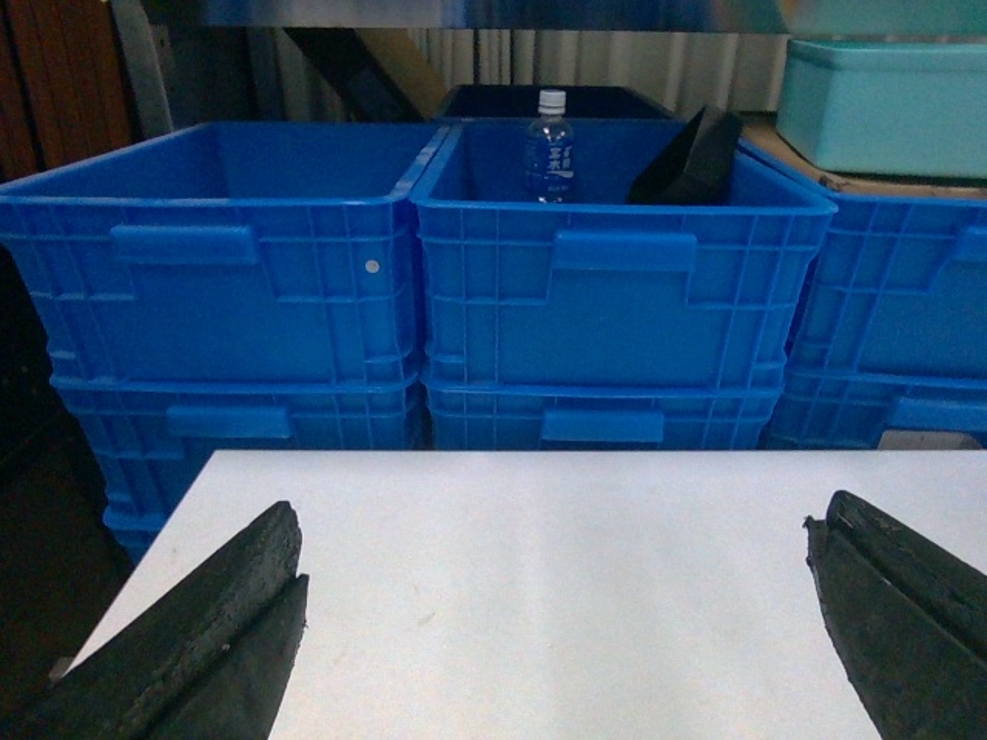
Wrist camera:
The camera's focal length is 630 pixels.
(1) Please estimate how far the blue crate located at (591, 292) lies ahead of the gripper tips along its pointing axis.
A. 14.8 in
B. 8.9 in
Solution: A
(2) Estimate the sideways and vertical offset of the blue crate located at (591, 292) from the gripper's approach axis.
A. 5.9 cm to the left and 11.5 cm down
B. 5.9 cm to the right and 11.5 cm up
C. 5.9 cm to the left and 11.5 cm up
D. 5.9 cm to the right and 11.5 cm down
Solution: D
